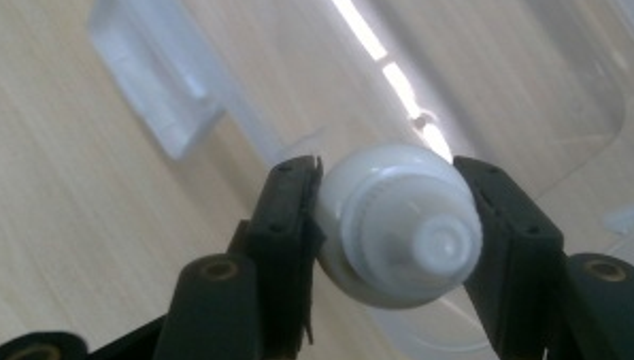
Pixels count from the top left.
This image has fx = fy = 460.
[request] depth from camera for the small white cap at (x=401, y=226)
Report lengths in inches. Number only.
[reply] 3.0
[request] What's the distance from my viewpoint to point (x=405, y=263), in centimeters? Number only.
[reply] 7.5
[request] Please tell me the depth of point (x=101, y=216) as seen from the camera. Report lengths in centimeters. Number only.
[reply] 25.1
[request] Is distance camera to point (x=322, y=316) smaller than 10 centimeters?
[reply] no
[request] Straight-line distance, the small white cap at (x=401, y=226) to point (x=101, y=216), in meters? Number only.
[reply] 0.217
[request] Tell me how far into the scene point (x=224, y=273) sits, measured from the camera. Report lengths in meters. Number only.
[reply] 0.072
